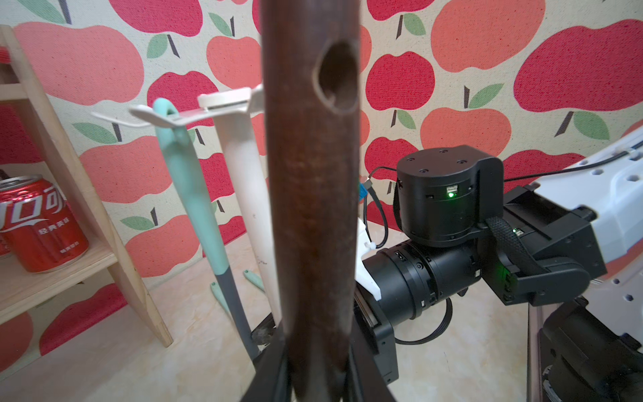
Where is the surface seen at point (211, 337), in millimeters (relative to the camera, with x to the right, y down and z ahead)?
(-206, 258, 439)

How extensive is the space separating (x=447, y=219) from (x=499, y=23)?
50.5cm

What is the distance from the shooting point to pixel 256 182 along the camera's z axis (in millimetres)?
128

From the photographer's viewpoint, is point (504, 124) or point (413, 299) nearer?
point (413, 299)

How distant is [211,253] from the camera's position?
152mm

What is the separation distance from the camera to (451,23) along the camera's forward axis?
1.599 feet

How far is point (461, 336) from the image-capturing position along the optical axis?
0.404 m

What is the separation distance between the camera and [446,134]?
570mm

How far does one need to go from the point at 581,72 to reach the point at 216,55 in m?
0.788

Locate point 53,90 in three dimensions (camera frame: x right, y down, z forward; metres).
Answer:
(-0.479, -0.180, 0.408)

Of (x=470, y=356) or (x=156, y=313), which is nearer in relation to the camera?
(x=470, y=356)

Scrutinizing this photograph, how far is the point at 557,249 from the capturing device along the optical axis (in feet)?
0.531

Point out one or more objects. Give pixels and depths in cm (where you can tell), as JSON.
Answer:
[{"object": "dark brown handle", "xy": [309, 208]}, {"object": "mint-handled utensil", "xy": [188, 167], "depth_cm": 12.8}]

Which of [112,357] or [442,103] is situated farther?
[442,103]

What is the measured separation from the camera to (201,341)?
0.435 m

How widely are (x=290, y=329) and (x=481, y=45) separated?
631 mm

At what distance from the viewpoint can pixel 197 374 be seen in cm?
38.6

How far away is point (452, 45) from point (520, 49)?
12.2cm
